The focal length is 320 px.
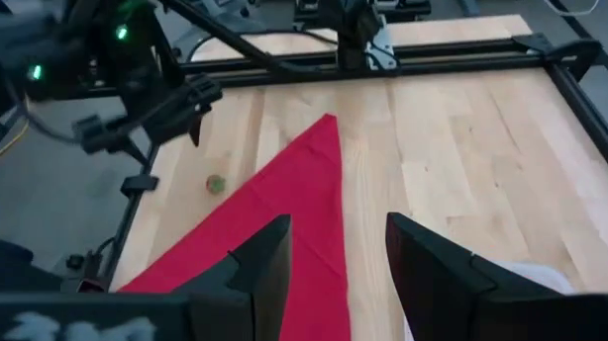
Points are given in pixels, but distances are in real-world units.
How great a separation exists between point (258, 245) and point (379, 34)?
679 mm

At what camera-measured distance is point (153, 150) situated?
1.887 ft

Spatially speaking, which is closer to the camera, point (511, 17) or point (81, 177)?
point (511, 17)

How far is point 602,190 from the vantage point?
443 mm

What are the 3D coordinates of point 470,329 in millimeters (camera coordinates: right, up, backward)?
(31, -30, -59)

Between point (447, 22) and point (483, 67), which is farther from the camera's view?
point (447, 22)

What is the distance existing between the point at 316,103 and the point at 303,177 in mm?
173

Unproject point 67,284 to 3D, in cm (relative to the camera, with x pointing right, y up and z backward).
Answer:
(-28.8, -13.9, -38.8)

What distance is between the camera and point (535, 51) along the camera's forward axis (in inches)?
23.49

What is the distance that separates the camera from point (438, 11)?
2198 millimetres

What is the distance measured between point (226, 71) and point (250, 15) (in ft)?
6.30

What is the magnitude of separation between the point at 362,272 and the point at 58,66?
0.40 m

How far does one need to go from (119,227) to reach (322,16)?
47.4cm

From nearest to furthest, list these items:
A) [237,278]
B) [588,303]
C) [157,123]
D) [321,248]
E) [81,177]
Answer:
[588,303] < [237,278] < [157,123] < [321,248] < [81,177]

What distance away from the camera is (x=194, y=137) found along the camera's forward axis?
1.559 feet

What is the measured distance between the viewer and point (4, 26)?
28.2 centimetres

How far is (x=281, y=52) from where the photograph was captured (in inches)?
27.65

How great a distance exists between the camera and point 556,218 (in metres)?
0.43

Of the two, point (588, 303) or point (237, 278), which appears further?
point (237, 278)

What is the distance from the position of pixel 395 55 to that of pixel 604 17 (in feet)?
7.74

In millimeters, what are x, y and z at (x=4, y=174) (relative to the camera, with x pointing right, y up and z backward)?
(-1625, -22, -1736)

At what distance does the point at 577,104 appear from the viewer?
521 mm

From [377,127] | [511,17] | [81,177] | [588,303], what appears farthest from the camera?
[81,177]
